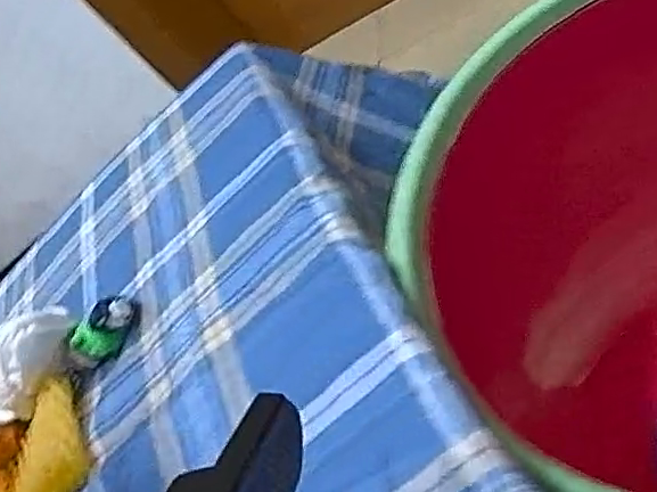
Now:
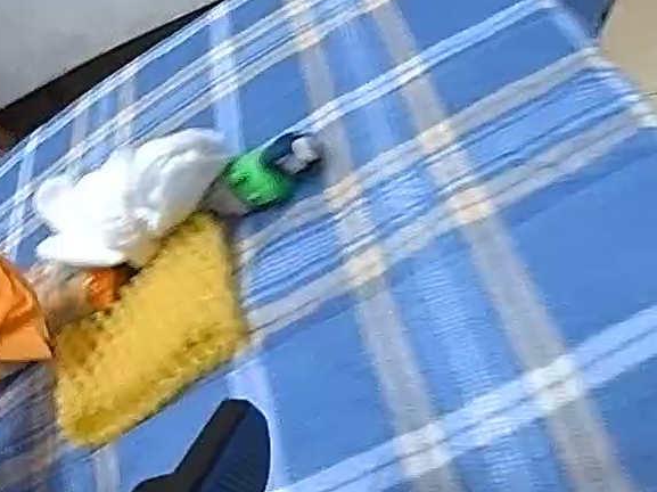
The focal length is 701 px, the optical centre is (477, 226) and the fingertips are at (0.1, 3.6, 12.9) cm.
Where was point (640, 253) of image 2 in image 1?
[315, 352]
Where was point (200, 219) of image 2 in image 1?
[51, 379]
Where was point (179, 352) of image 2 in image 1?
[49, 480]
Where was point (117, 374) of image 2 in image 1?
out of view
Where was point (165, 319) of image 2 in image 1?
[36, 460]
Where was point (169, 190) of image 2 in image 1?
[20, 358]
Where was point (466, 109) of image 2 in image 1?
[224, 252]
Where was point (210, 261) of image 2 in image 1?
[57, 411]
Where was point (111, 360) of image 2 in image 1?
out of view
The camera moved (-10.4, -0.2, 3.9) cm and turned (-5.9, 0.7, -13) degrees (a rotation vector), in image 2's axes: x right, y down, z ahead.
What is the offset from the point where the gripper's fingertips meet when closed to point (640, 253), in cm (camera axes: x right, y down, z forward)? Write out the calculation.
Same point in image 1: (315, 352)
Lens distortion: small
Without the rotation = (315, 352) rotated by (5.9, -0.7, 13) degrees = (292, 239)
Shift in x = 292 - 640 = -348 px
Pixels from centre = 292 - 477 = -185 px
Depth = (focal length · move right - pixels from centre · move ahead) / shift = (701 · (-10.4) - (-185) · 3.9) / (-348) = (-7290.4 - (-721.5)) / (-348) = -6568.9 / (-348) = 18.9 cm
Right of the camera = (x - centre x) · depth / focal length = (640 - 477) · 18.9 / 701 = 4.4 cm
Down from the camera = (y - centre y) · depth / focal length = (253 - 226) · 18.9 / 701 = 0.7 cm
Offset = (right, down, depth) - fingertips = (4.4, 0.7, 18.9) - (0.1, 3.6, 12.9) = (4.3, -2.9, 6.0) cm
Would the fingertips close on that exact spot? no
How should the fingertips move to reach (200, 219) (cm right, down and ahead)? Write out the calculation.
Same point in image 1: (51, 379)
Lens distortion: too large to triangulate
Estimated depth ≈ 23.4 cm
Right of the camera ≈ -9.8 cm
Down from the camera ≈ -0.3 cm
Offset = (right, down, depth) - fingertips = (-9.8, -0.3, 23.4) - (0.1, 3.6, 12.9) = (-9.9, -3.9, 10.5) cm
Would the fingertips close on that exact spot? no
